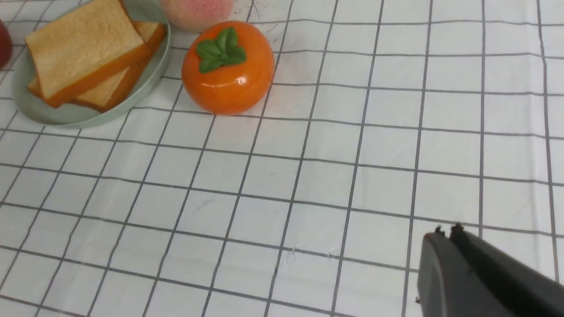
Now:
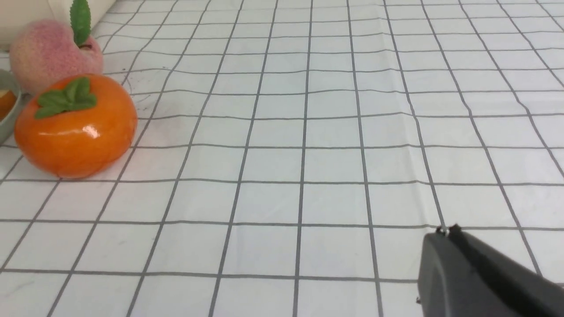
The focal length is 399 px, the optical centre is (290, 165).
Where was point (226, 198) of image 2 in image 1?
[351, 140]
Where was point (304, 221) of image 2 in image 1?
[420, 167]
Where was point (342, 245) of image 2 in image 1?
[453, 192]
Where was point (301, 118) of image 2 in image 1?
[423, 54]
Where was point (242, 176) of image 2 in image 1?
[365, 119]
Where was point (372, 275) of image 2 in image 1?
[476, 222]
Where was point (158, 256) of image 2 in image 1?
[301, 187]
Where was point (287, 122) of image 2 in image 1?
[408, 59]
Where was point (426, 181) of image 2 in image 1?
[542, 134]
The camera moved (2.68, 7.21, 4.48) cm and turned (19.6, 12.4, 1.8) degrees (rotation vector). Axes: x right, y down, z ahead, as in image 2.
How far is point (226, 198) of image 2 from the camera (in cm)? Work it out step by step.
Same point in image 1: (351, 140)
Lens distortion: small
Corrected for the turn = (351, 140) rotated by (-19.6, -12.4, -1.8) degrees = (265, 279)
Parallax in y = 279 - 198 = 81 px
Pixels from centre = 279 - 165 = 114 px
Depth = (focal length * move down - pixels from centre * move ahead) / parallax = (399 * 7.21 - 114 * 4.48) / 81 = (2876.79 - 510.72) / 81 = 2366.07 / 81 = 29.2 cm
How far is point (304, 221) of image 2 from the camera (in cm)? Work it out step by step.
Same point in image 1: (420, 167)
Lens distortion: small
Corrected for the turn = (420, 167) rotated by (-19.6, -12.4, -1.8) degrees = (336, 303)
Parallax in y = 303 - 221 = 82 px
Pixels from centre = 303 - 165 = 138 px
Depth = (focal length * move down - pixels from centre * move ahead) / parallax = (399 * 7.21 - 138 * 4.48) / 82 = (2876.79 - 618.24) / 82 = 2258.55 / 82 = 27.5 cm
